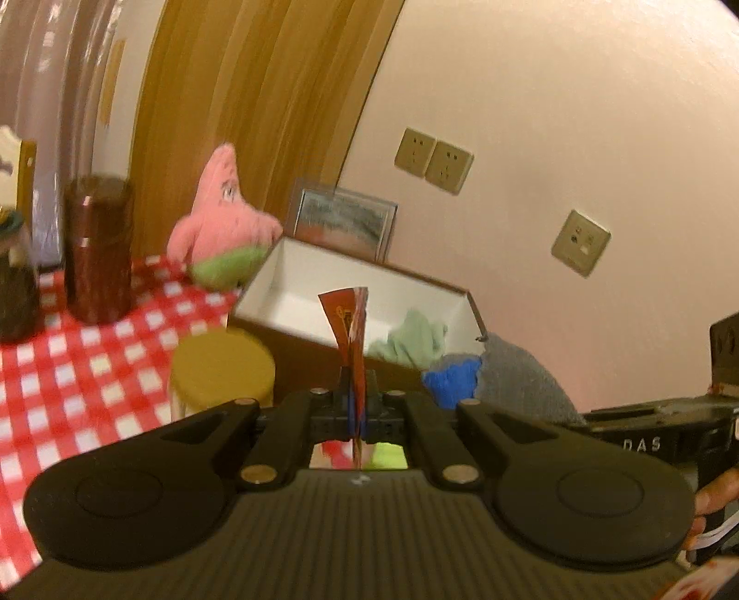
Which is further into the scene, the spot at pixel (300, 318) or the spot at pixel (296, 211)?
The spot at pixel (296, 211).
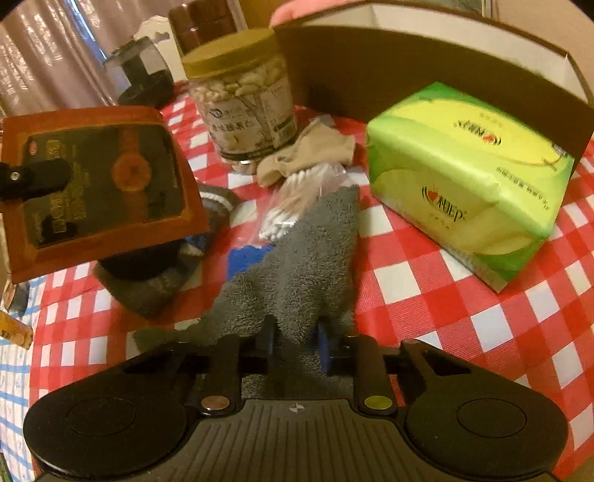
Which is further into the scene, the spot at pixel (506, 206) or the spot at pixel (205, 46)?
The spot at pixel (205, 46).
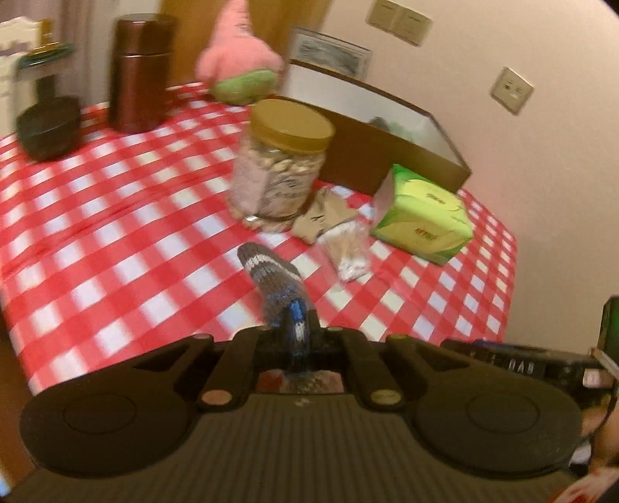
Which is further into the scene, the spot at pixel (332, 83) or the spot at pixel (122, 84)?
The spot at pixel (332, 83).
